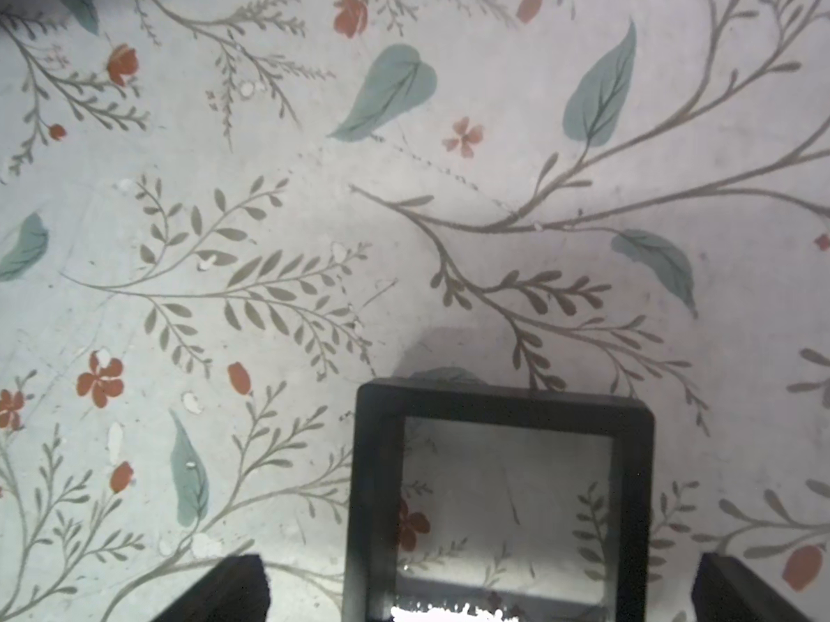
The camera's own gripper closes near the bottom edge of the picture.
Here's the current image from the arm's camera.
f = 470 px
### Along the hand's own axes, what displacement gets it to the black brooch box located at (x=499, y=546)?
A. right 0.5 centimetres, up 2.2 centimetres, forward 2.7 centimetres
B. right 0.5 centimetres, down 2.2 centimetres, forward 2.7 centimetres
B

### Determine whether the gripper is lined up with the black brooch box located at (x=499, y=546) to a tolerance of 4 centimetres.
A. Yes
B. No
A

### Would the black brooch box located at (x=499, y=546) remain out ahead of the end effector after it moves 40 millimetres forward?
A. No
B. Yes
A

